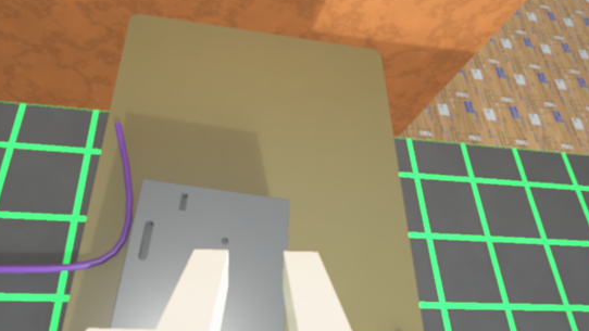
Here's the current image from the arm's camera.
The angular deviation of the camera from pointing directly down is 32 deg.
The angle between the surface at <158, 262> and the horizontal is 0 deg.
